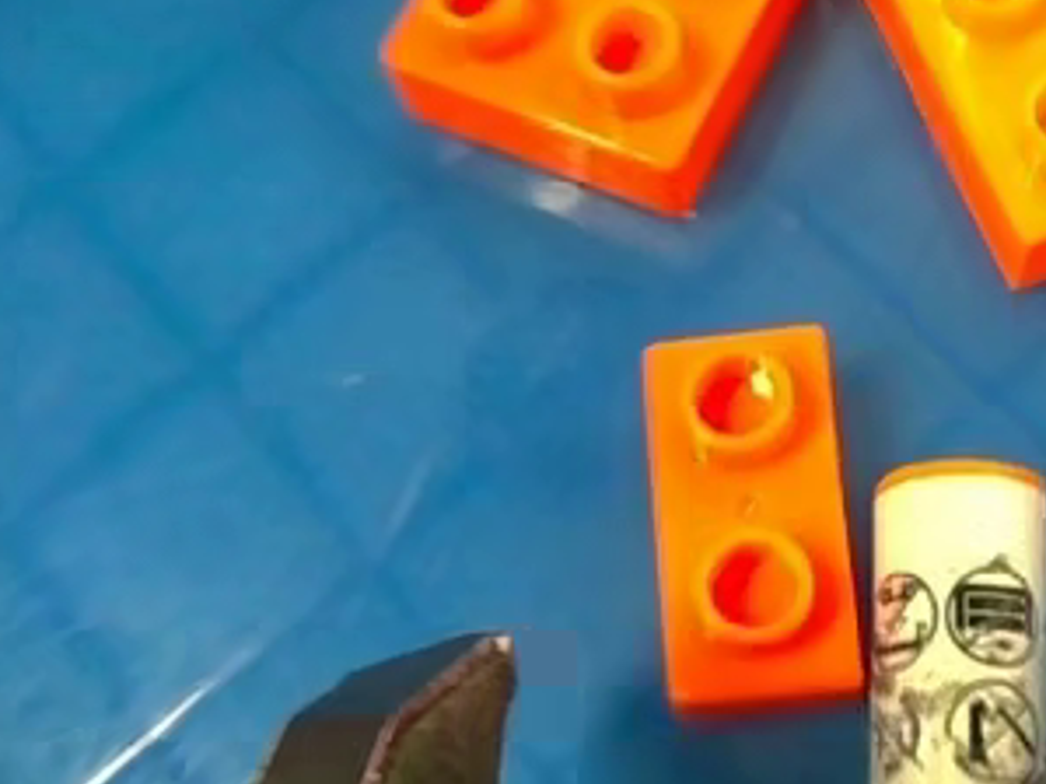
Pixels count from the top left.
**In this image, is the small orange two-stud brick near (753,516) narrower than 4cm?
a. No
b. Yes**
b

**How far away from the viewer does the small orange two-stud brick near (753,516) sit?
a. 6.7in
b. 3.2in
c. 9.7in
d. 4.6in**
d

